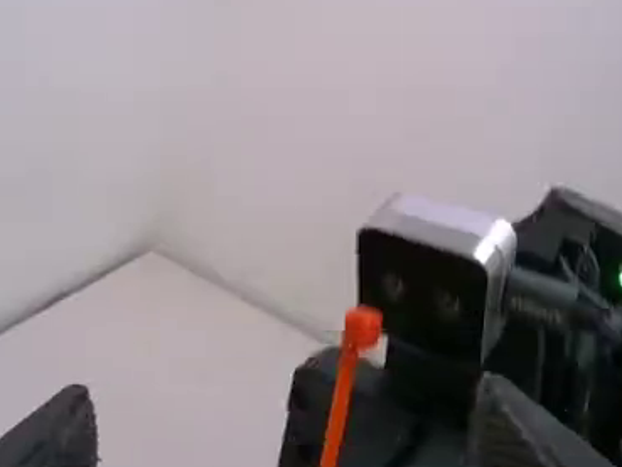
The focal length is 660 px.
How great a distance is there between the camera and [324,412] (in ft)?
0.730

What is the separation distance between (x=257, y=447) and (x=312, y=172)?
1.279ft

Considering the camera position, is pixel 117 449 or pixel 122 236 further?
pixel 122 236

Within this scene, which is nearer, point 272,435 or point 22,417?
point 22,417

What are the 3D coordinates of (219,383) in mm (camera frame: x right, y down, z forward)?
(-116, 188, 845)

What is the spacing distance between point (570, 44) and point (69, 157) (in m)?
0.629

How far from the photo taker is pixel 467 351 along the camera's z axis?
19.7cm

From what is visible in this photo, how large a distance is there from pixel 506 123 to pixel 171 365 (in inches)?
21.02

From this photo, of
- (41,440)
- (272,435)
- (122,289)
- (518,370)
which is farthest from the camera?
(122,289)

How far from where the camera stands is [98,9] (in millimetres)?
659

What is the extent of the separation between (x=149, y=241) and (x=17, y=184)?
0.397 metres

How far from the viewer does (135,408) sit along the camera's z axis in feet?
2.425

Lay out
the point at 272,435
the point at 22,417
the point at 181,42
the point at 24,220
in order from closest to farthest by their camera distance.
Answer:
the point at 22,417, the point at 24,220, the point at 272,435, the point at 181,42

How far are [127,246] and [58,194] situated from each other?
25.4cm

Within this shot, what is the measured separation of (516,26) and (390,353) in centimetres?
73.0

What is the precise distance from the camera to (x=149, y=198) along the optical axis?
0.987 metres

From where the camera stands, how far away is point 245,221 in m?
1.015

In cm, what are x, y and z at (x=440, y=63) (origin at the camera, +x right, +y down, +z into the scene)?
(17.3, -22.8, 87.1)

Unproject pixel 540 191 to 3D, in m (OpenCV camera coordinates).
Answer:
(0.303, -0.057, 0.882)

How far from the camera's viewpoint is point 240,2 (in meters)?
0.921

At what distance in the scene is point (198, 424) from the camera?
0.759 m

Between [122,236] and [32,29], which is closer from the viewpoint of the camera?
[32,29]

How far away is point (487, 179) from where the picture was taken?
35.34 inches
